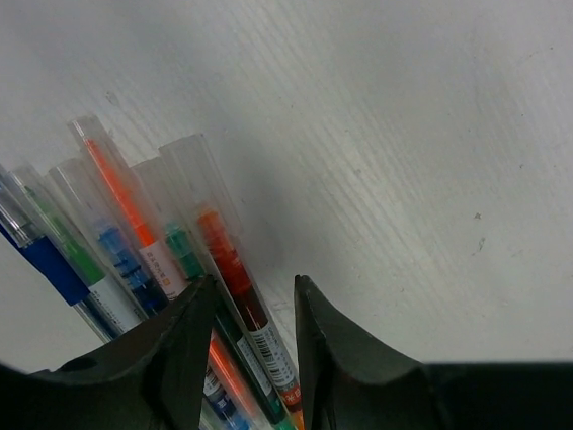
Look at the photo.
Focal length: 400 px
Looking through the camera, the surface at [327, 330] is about 9.3 cm away.
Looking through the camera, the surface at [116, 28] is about 14.4 cm away.
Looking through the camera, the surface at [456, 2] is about 14.8 cm away.
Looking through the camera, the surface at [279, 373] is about 16.1 cm away.
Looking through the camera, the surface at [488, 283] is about 17.4 cm away.
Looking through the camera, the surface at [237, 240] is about 16.3 cm away.
